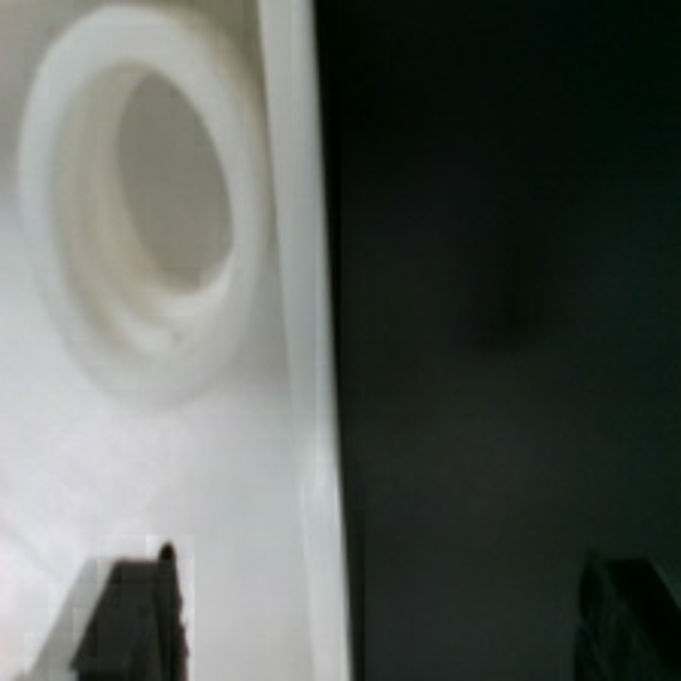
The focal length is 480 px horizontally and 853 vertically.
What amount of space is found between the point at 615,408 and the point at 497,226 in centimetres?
3.8

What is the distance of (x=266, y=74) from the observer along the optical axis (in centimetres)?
8.6

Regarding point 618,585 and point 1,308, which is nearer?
point 618,585

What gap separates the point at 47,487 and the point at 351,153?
0.256 ft

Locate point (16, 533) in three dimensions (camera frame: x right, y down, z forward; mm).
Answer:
(-74, 25, 108)

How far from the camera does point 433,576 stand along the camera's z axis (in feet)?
0.38

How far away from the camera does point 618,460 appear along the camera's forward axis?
0.11m

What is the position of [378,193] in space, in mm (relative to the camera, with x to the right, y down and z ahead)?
(7, -16, 96)

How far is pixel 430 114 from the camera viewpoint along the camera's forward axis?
9.3 centimetres

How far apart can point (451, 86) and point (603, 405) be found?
0.05 meters

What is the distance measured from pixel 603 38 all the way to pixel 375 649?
0.09 meters

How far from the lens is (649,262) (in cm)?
10.1

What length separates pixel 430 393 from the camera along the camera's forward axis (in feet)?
0.35

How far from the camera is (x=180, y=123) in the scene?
3.55 inches

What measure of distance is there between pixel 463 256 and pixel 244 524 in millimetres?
59

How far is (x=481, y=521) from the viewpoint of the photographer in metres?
0.11

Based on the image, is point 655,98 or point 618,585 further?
point 655,98

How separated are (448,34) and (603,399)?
58mm

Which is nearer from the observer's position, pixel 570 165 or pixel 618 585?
pixel 618 585

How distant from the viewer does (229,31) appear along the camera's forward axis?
8.7 centimetres

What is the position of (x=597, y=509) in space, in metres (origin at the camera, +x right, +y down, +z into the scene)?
(0.059, 0.023, 0.114)
